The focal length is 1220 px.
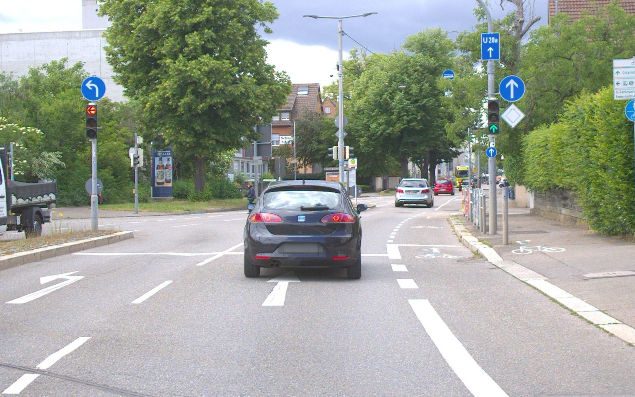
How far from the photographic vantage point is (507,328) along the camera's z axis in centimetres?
1233

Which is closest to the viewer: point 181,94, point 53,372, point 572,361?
point 53,372

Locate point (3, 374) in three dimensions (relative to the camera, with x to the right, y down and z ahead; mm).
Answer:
(-2415, 1347, 9394)

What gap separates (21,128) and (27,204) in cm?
3160

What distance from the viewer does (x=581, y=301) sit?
14759 millimetres

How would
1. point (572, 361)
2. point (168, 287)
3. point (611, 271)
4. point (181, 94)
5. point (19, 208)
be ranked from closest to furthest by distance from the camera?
point (572, 361)
point (168, 287)
point (611, 271)
point (19, 208)
point (181, 94)

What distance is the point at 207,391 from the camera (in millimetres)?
8767

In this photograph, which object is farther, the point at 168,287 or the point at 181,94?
the point at 181,94

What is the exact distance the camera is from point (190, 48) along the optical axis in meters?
65.7

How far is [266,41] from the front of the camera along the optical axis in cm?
6894

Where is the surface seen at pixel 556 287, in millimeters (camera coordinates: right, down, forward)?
(3248, 1203, 16570)

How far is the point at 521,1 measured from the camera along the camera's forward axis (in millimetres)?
43883

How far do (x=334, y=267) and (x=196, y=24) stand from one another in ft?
165

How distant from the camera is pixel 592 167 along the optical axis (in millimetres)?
26675

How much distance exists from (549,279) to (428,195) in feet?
140

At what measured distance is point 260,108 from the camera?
66.6 meters

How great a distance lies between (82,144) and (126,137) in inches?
289

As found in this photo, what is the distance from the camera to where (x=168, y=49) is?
66939mm

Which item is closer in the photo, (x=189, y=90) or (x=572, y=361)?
(x=572, y=361)

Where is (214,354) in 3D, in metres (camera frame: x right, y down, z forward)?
(-0.89, 1.34, 10.59)

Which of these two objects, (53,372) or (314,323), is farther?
(314,323)

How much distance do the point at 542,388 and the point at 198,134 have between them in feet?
189

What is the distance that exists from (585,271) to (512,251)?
4673 millimetres
